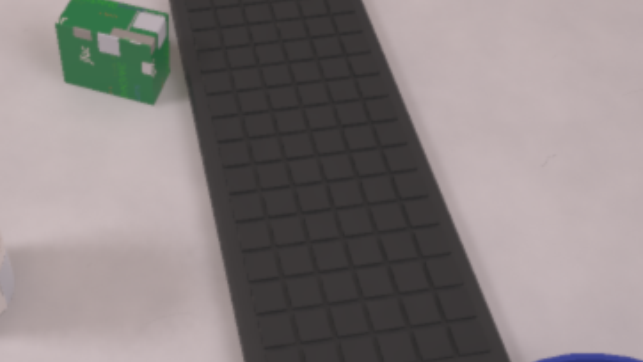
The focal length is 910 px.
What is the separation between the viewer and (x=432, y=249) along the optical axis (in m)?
0.510

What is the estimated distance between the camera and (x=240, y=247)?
50.0cm

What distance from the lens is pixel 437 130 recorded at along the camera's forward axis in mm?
582

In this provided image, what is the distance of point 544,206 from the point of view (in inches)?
21.91

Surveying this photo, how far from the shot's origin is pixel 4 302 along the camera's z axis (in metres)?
0.467

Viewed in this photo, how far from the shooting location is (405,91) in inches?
23.57

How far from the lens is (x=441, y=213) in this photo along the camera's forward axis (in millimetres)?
528
